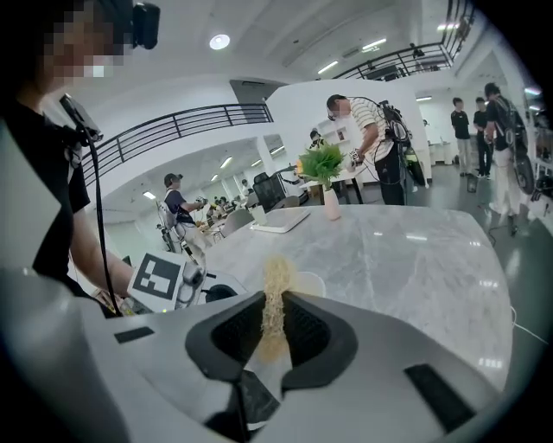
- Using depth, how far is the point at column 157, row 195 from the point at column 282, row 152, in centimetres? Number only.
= 438.3
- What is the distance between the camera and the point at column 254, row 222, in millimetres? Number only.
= 806
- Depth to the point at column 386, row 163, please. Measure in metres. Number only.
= 0.864
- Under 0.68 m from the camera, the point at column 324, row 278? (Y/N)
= Y
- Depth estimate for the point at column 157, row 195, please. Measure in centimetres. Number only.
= 325.8
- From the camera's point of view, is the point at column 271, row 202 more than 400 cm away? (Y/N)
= N
